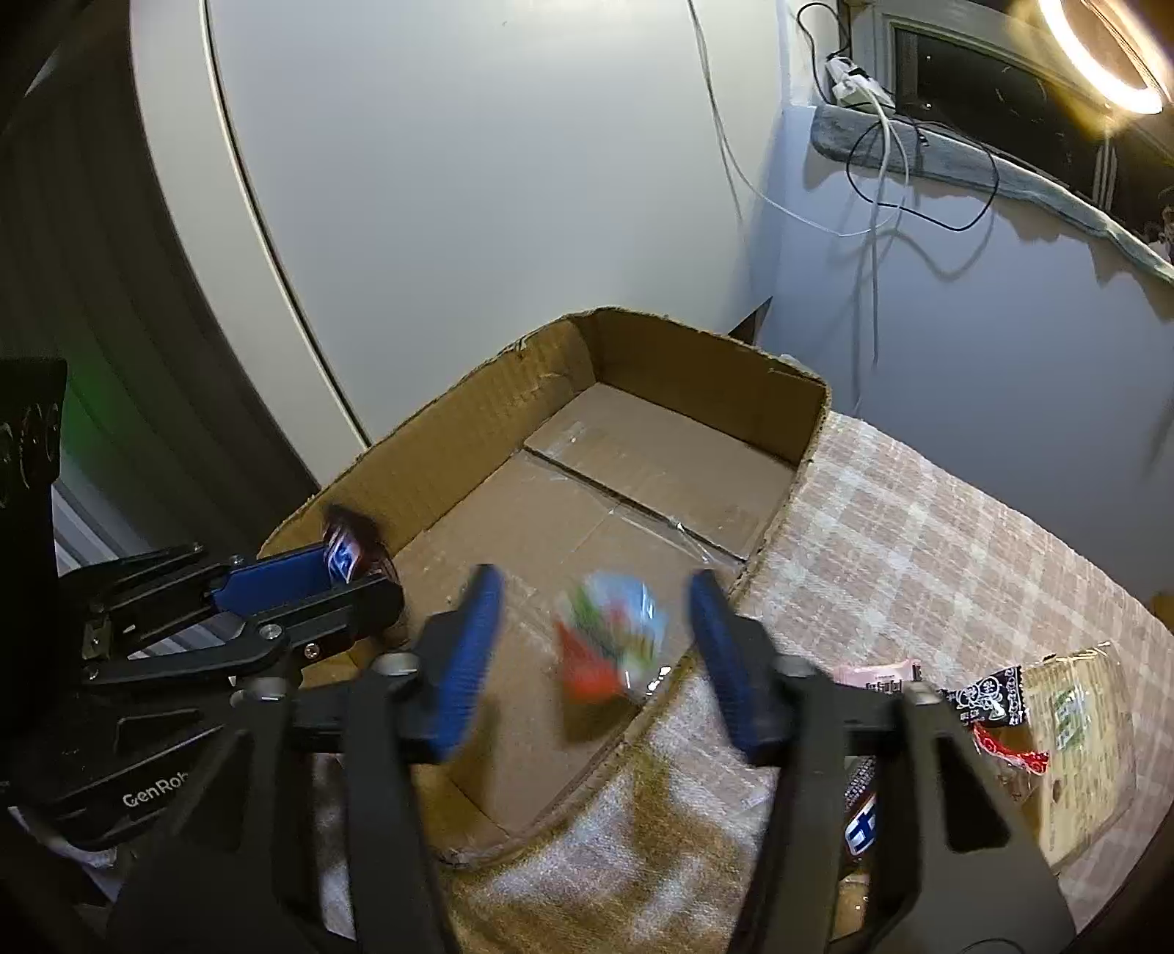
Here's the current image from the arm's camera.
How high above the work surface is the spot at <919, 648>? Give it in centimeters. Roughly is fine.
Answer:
0
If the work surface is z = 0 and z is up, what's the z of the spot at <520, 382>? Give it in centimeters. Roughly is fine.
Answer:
4
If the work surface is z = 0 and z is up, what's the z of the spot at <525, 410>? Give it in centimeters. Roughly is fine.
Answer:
2
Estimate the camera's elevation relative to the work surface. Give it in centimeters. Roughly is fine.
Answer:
19
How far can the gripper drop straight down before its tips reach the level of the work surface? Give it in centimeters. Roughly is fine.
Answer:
8
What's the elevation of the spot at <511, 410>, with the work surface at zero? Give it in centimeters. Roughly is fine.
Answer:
3
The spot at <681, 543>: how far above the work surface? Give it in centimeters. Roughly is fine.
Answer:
0
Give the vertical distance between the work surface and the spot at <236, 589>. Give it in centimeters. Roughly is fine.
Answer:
10
